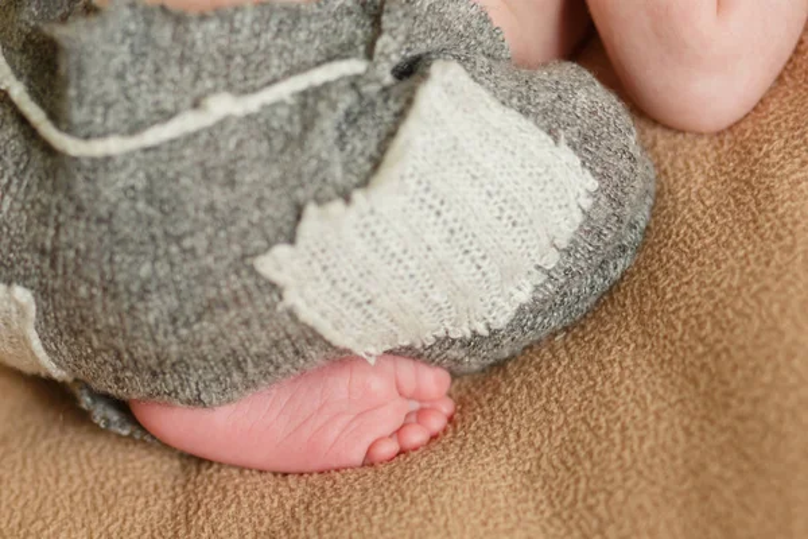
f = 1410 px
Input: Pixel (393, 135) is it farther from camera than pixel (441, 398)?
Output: no
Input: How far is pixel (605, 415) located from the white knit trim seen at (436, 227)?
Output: 6.7 cm
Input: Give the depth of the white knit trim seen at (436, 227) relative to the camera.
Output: 32.2 cm
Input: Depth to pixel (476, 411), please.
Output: 37.4 cm
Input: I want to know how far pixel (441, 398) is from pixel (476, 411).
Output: 1.1 cm
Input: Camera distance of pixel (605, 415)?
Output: 34.7 cm
